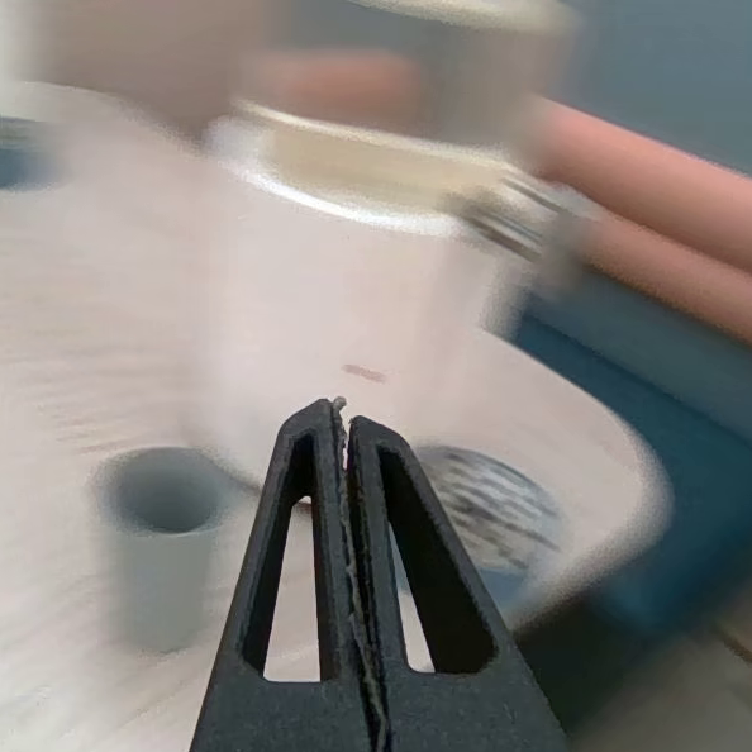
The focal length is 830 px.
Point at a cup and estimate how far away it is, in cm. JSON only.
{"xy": [165, 489], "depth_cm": 49.6}
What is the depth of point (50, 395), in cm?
74.0
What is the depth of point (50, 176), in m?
1.119
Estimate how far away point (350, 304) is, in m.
0.519
